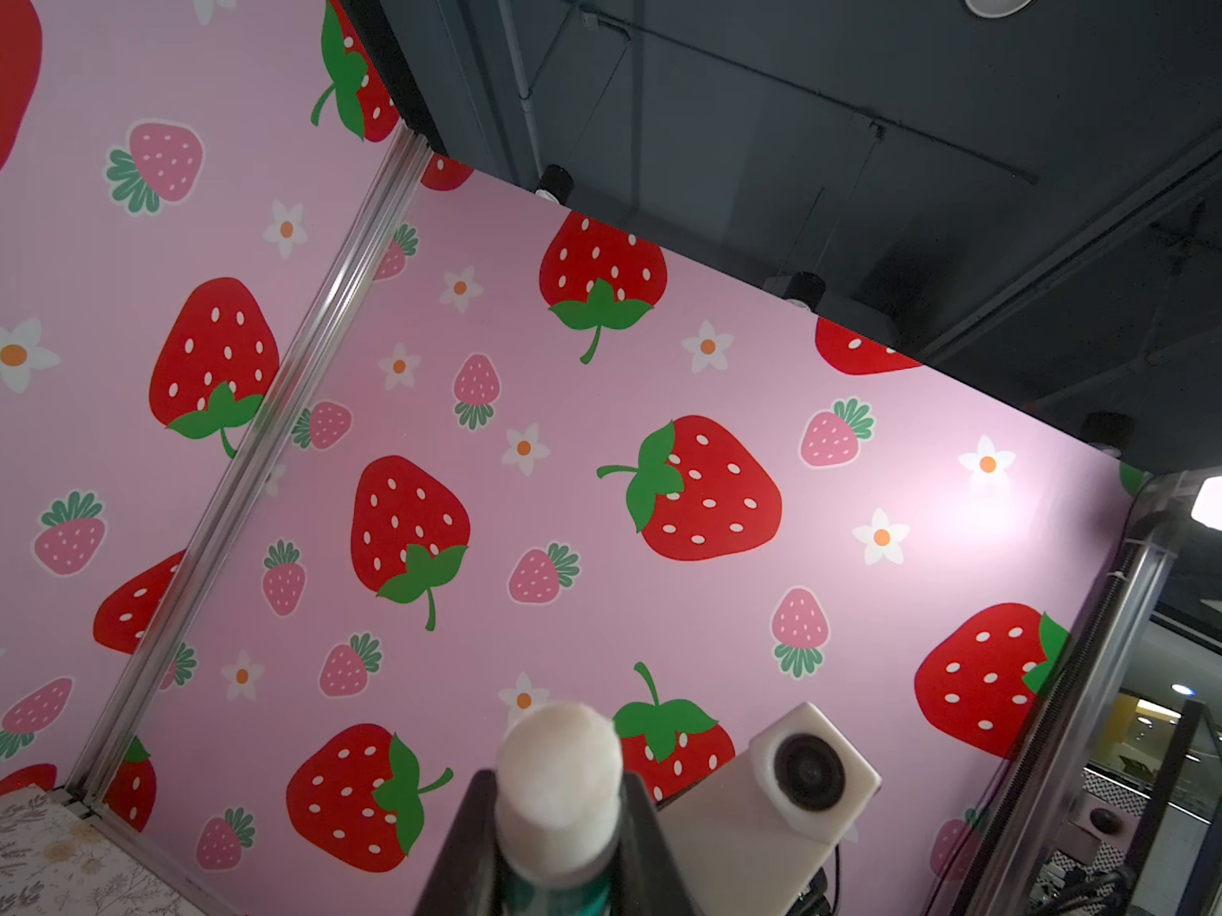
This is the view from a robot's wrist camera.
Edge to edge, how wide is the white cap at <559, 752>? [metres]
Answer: 0.016 metres
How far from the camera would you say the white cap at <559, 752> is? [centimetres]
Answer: 7.1 centimetres
